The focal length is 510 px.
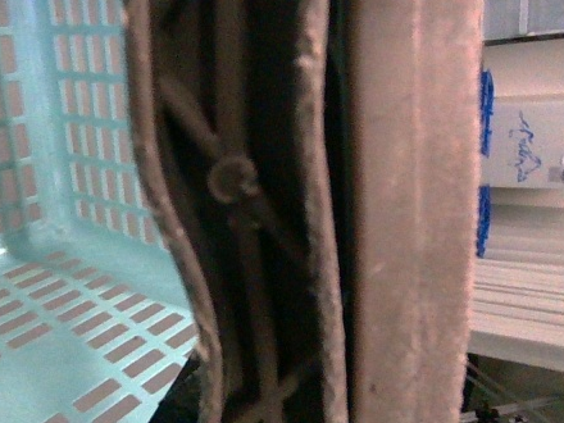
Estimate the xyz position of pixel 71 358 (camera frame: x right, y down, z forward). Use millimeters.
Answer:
(-112, 78, 264)

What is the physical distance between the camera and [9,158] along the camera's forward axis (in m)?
0.313

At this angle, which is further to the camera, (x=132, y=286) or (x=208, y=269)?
(x=132, y=286)

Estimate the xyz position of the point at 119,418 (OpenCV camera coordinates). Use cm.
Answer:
(-7.7, 9.8, 23.5)

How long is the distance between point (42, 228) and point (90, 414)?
0.153m

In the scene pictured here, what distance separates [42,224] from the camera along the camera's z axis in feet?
1.114

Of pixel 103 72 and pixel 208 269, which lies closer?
pixel 208 269

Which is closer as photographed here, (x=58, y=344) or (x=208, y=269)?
(x=208, y=269)

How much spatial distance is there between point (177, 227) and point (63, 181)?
294 mm

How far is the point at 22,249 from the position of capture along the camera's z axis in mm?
332

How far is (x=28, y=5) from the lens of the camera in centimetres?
29.4

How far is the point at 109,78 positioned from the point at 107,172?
0.193 ft

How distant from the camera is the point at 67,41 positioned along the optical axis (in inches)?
11.72

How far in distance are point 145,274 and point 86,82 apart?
0.124 metres

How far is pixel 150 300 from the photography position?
0.311 metres

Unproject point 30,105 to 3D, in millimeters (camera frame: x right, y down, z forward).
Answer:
(-160, -67, 313)

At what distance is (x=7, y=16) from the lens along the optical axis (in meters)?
0.289

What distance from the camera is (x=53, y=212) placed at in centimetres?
34.1

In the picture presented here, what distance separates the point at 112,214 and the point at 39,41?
0.115 metres

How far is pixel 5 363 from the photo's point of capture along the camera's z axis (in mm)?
255

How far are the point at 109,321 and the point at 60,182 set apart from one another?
106 mm
